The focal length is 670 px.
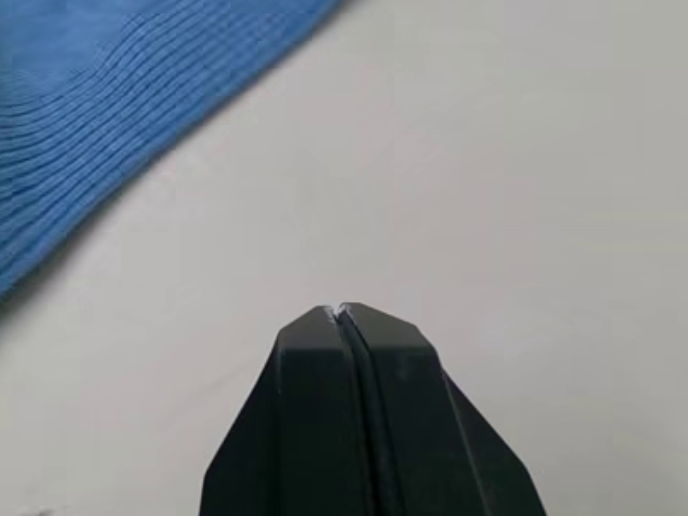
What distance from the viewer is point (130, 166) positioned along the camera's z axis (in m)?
0.140

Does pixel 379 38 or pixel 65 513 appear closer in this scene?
pixel 65 513

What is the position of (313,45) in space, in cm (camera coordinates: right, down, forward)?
(-0.8, -5.2, 16.3)

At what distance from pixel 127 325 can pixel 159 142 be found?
42mm

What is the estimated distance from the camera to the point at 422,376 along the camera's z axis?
0.240ft

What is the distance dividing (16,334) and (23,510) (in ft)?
0.111

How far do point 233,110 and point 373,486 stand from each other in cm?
10.9

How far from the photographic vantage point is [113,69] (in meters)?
0.152

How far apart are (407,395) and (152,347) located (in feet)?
0.225

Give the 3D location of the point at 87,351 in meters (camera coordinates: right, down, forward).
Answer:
(-0.049, 0.018, 0.124)

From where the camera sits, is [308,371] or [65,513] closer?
[308,371]

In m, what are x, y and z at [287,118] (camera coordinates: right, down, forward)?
(-0.013, -0.032, 0.152)

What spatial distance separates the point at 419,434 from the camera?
0.067m

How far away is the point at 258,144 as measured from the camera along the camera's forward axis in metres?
0.148

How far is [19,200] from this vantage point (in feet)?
0.438

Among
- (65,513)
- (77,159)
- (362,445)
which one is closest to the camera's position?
(362,445)

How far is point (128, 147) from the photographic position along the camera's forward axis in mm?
141

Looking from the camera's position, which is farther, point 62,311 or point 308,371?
point 62,311

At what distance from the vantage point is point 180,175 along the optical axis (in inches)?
5.67

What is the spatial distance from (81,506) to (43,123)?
0.273ft

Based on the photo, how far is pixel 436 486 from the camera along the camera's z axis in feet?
0.203

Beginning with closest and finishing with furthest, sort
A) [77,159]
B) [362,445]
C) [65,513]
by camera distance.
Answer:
[362,445], [65,513], [77,159]
